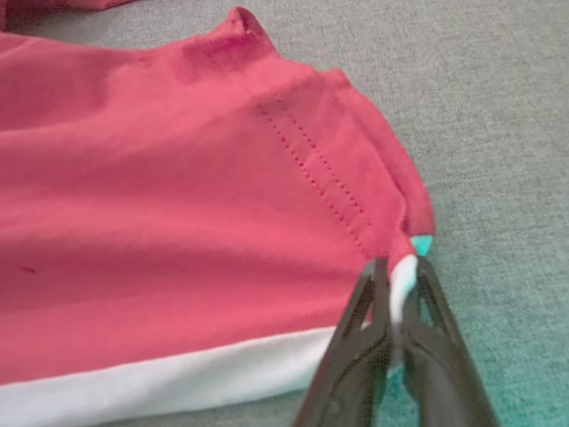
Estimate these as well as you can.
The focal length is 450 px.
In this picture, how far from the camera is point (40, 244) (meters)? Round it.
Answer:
0.12 meters
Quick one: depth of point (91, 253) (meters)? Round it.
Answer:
0.12 meters
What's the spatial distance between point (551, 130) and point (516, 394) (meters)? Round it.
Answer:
0.08 meters
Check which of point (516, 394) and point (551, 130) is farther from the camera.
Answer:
point (551, 130)
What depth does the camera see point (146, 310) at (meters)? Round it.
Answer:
0.11 meters
